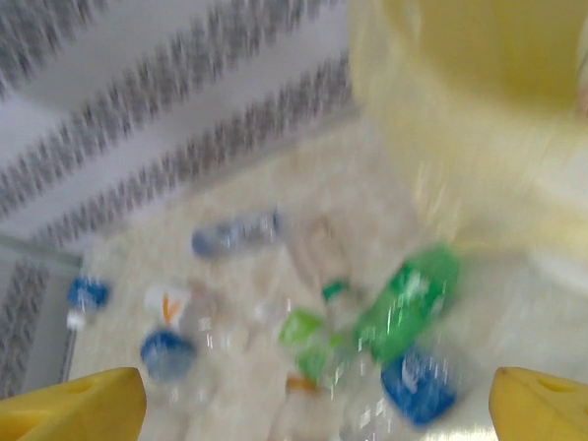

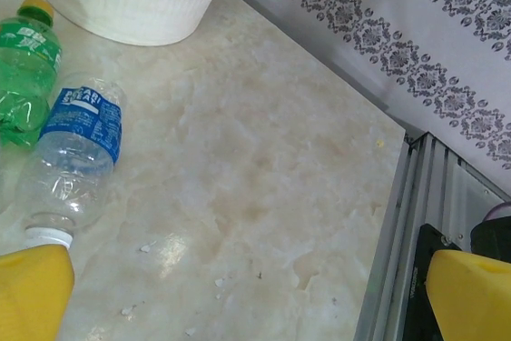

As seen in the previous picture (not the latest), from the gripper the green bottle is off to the right.
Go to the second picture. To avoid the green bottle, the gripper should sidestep right.
